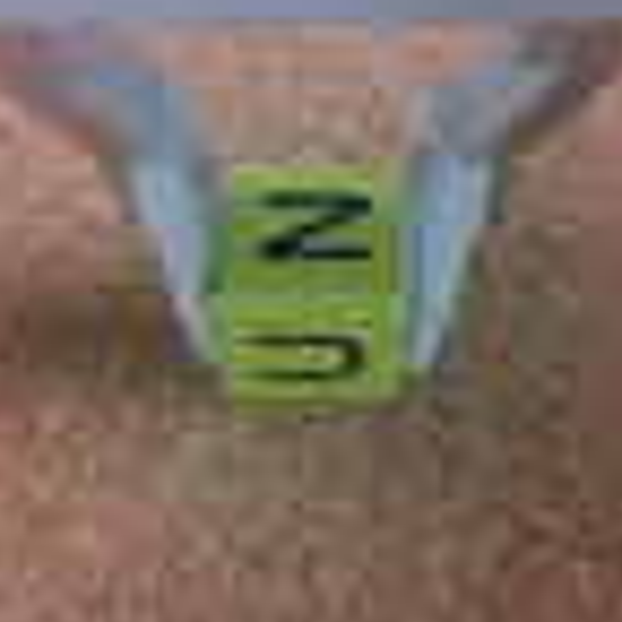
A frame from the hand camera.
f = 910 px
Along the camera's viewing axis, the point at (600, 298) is 0.183 m out.
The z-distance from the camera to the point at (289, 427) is 0.167 m.
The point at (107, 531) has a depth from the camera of 0.156 m.
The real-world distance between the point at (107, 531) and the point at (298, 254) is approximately 0.057 m.
